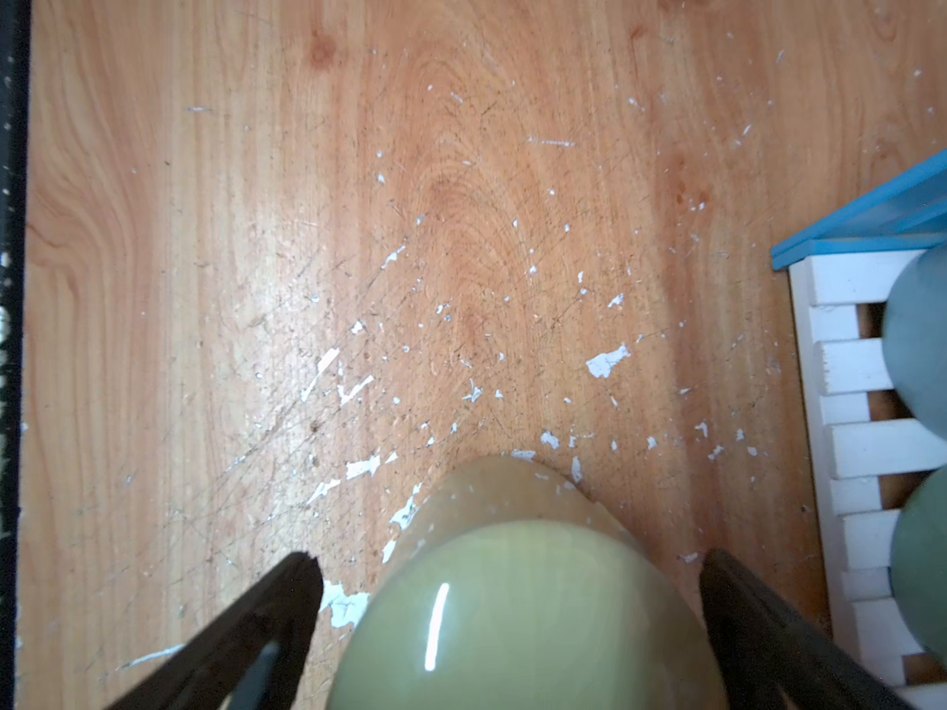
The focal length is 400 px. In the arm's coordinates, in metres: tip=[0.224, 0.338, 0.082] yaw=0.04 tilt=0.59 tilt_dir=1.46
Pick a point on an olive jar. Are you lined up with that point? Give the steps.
Olive jar: pixel (522, 614)
Where the gripper would land: (509, 572)
Gap right in the picture ≈ -0.001 m
Gap up in the picture ≈ 0.003 m
Picture right, in the arm's axes = (cos(yaw), sin(yaw)) = (cos(0.04), sin(0.04)) = (0.999, 0.040)
Picture up, in the arm's axes = (-sin(yaw), cos(yaw)) = (-0.040, 0.999)
Move = gap right * picture right + gap up * picture up = -0.001 * (0.999, 0.040) + 0.003 * (-0.040, 0.999) = (-0.001, 0.003) m
New position = tip + move = (0.224, 0.338) + (-0.001, 0.003) = (0.223, 0.341) m
Length of the move = sqrt((-0.001)^2 + 0.003^2) = 0.003 m
Lined up (within 0.02 m)? 0.003 < 0.02, so yes
